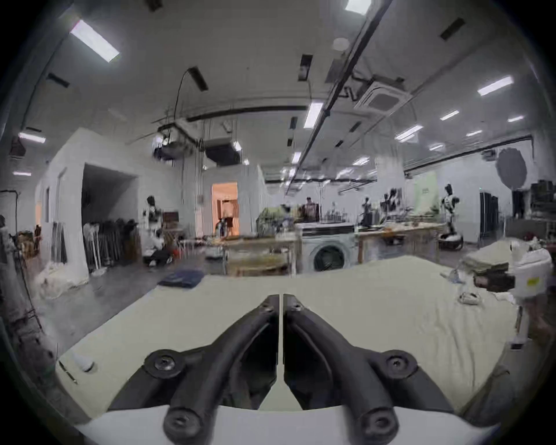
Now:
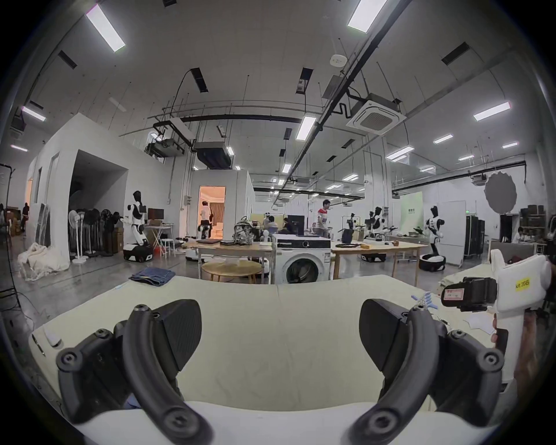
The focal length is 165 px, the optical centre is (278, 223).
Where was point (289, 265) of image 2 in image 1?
[315, 253]
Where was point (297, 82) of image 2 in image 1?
[298, 69]
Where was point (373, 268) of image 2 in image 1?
[394, 251]
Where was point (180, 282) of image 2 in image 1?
[212, 282]
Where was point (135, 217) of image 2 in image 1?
[151, 222]
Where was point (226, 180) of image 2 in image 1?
[237, 175]
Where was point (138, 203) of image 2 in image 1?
[153, 208]
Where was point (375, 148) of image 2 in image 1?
[383, 129]
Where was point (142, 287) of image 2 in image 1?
[172, 291]
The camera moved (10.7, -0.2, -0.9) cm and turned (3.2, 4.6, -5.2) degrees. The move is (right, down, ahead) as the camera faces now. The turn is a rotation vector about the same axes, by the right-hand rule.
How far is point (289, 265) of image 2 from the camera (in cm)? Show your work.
Same point in image 1: (315, 253)
Lens distortion: small
Without the rotation = (315, 253) rotated by (-3.2, -4.6, 5.2) degrees = (298, 265)
Parallax in x = 298 - 289 = 9 px, too small to triangulate
Depth by eye ≈ 164.3 cm
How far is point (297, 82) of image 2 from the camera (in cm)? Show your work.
Same point in image 1: (298, 69)
Lens distortion: too large to triangulate
Depth by eye ≈ 387.2 cm
